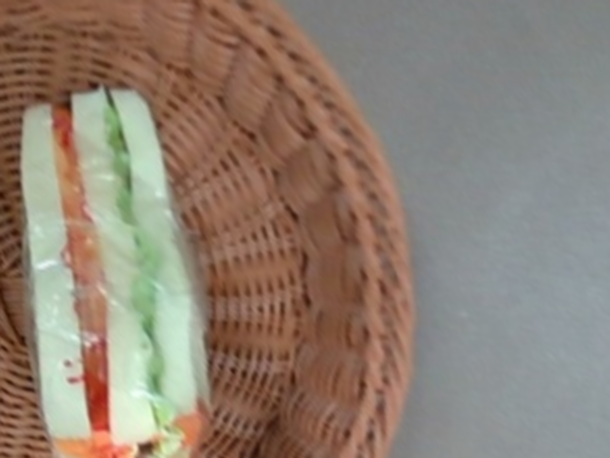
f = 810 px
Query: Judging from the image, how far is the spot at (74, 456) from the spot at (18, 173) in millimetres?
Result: About 145mm
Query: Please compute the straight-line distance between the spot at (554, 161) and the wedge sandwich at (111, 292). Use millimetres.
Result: About 200mm
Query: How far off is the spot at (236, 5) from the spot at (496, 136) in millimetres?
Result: About 126mm
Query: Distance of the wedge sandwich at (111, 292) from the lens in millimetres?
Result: About 241mm
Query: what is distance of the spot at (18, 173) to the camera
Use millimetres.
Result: About 328mm
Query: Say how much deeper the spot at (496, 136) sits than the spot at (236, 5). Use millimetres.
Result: About 62mm
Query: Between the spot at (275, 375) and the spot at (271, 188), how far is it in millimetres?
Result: About 79mm
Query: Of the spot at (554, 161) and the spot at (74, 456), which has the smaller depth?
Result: The spot at (74, 456)
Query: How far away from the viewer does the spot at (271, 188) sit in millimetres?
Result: About 331mm
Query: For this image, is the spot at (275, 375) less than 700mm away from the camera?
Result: Yes
